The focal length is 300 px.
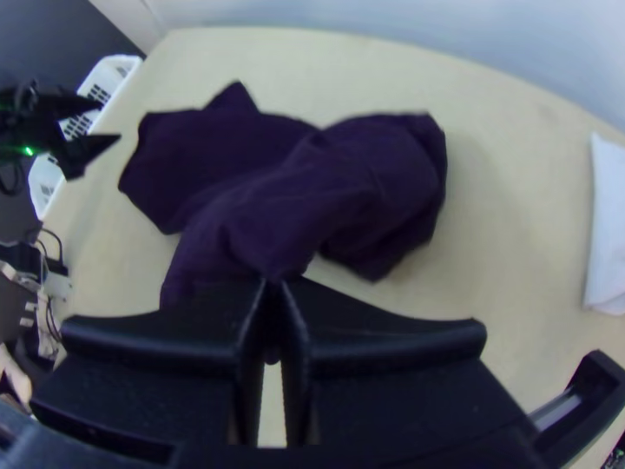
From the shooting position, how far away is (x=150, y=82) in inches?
22.19

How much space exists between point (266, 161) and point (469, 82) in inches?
11.74

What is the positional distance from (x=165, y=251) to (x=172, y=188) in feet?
0.311

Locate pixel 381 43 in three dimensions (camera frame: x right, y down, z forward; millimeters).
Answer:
(116, -287, 384)

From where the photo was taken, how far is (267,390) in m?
0.297

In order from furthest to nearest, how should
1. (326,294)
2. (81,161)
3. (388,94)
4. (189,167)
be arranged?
(189,167), (388,94), (81,161), (326,294)

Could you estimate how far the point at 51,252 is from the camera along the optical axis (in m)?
0.523

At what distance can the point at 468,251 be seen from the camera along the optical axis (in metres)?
0.277

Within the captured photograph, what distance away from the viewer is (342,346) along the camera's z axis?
4.1 centimetres

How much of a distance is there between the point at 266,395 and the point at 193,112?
43.7 cm

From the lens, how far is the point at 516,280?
0.823 feet

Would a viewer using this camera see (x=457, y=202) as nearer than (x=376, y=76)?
Yes

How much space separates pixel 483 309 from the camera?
25.6cm

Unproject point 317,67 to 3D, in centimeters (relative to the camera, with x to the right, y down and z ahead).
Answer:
(1.3, -25.4, 40.7)

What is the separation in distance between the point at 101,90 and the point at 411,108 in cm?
108.7

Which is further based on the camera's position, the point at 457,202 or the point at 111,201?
the point at 111,201

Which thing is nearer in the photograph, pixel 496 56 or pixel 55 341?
pixel 496 56

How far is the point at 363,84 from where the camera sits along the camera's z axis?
372mm

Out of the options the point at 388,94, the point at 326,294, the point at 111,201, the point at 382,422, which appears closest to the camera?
the point at 382,422

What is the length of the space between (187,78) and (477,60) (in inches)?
22.97

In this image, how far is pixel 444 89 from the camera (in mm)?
331

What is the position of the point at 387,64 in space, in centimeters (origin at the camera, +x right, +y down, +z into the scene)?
(11.5, -23.7, 36.8)

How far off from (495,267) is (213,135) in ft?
1.349
